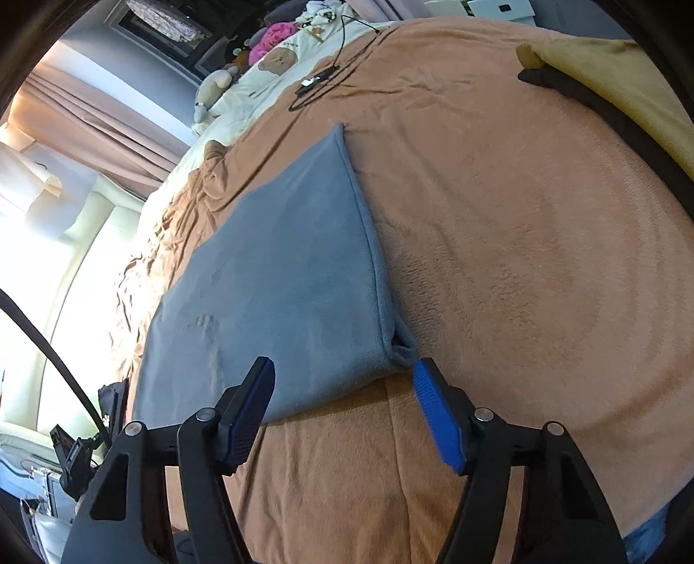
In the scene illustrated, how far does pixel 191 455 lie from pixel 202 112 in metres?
1.756

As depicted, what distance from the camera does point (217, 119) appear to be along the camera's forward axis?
121.4cm

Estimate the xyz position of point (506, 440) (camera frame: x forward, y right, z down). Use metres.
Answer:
(0.064, 0.050, 0.043)

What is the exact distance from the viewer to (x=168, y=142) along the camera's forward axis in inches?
47.18

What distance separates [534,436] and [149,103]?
1933 millimetres

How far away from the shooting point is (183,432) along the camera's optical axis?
0.218 feet

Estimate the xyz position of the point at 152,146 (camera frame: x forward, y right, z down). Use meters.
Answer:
(1.142, -1.143, -0.915)

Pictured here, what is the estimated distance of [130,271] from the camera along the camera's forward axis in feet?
3.016

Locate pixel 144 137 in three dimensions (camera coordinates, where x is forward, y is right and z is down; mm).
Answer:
(1081, -1183, -967)

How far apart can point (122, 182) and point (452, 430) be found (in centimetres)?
209.9

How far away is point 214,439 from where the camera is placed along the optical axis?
7.0 cm

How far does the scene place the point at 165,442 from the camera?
65mm

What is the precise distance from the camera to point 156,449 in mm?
61

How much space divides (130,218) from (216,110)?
2.881 ft

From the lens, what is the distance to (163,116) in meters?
1.083

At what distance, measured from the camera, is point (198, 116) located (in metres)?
1.163
